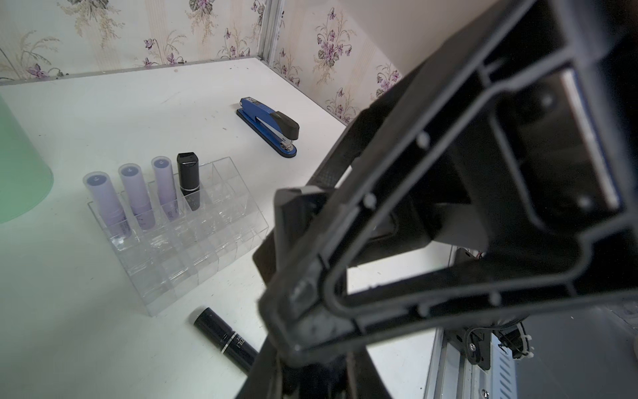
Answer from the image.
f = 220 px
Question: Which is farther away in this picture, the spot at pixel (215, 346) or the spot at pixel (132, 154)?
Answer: the spot at pixel (132, 154)

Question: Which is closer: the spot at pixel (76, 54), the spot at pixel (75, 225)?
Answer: the spot at pixel (75, 225)

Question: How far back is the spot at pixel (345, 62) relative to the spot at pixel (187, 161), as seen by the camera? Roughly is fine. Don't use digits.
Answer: four hundred nine millimetres

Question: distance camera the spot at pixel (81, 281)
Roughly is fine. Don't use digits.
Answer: two hundred twenty-eight millimetres

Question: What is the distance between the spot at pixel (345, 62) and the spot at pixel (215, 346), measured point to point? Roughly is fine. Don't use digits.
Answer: six hundred eighty-seven millimetres

